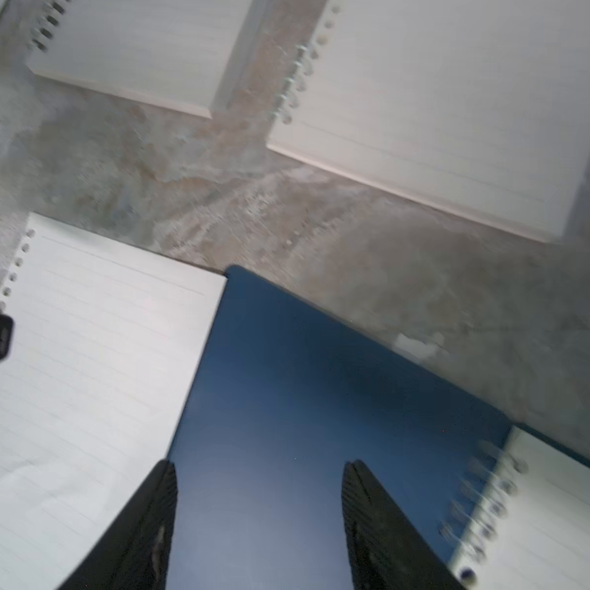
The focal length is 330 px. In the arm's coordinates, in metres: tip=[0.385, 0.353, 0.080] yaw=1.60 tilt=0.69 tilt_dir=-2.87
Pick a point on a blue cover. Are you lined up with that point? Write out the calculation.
Blue cover: at (303, 400)
Going straight down, the gripper lands at: (283, 431)
Offset right in the image ≈ 0.010 m
Offset up in the image ≈ 0.015 m
Image right, in the arm's axes = (cos(yaw), sin(yaw)) = (cos(1.60), sin(1.60)) = (-0.029, 1.000)
Image up, in the arm's axes = (-sin(yaw), cos(yaw)) = (-1.000, -0.029)
Move = offset right × image right + offset up × image up = 0.010 × (-0.029, 1.000) + 0.015 × (-1.000, -0.029) = (-0.015, 0.010) m
Goal = tip + move = (0.385, 0.353) + (-0.015, 0.010) = (0.370, 0.363) m
Length of the move = √((-0.015)² + 0.010²) = 0.018 m
Lined up (within 0.02 m)? 0.018 < 0.02, so yes
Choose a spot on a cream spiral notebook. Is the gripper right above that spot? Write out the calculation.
Cream spiral notebook: at (447, 101)
Going straight down, the gripper lands at: (283, 431)
Offset right in the image ≈ 0.089 m
Offset up in the image ≈ 0.155 m
Image right, in the arm's axes = (cos(yaw), sin(yaw)) = (cos(1.60), sin(1.60)) = (-0.029, 1.000)
Image up, in the arm's axes = (-sin(yaw), cos(yaw)) = (-1.000, -0.029)
Move = offset right × image right + offset up × image up = 0.089 × (-0.029, 1.000) + 0.155 × (-1.000, -0.029) = (-0.158, 0.085) m
Goal = tip + move = (0.385, 0.353) + (-0.158, 0.085) = (0.227, 0.438) m
Length of the move = √((-0.158)² + 0.085²) = 0.179 m
Lined up (within 0.02 m)? 0.179 ≥ 0.02, so no
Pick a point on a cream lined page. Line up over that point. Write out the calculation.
Cream lined page: at (57, 435)
Going straight down, the gripper lands at: (283, 431)
Offset right in the image ≈ -0.131 m
Offset up in the image ≈ -0.007 m
Image right, in the arm's axes = (cos(yaw), sin(yaw)) = (cos(1.60), sin(1.60)) = (-0.029, 1.000)
Image up, in the arm's axes = (-sin(yaw), cos(yaw)) = (-1.000, -0.029)
Move = offset right × image right + offset up × image up = -0.131 × (-0.029, 1.000) + (-0.007) × (-1.000, -0.029) = (0.011, -0.131) m
Goal = tip + move = (0.385, 0.353) + (0.011, -0.131) = (0.396, 0.222) m
Length of the move = √(0.011² + (-0.131)²) = 0.131 m
Lined up to begin with (within 0.02 m)? 0.131 ≥ 0.02, so no
